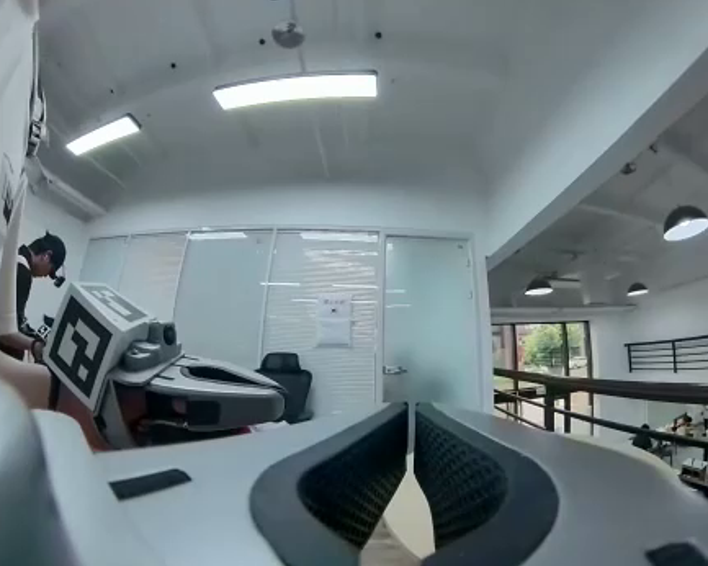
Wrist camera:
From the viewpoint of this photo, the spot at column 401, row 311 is 91.8 in away.
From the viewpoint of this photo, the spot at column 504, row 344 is 207.4 in away.
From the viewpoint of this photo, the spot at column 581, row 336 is 196.9 in away.
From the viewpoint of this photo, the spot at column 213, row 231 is 108.8 in away.
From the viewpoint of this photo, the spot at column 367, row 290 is 94.2 in away.
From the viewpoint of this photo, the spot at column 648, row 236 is 113.6 in away.
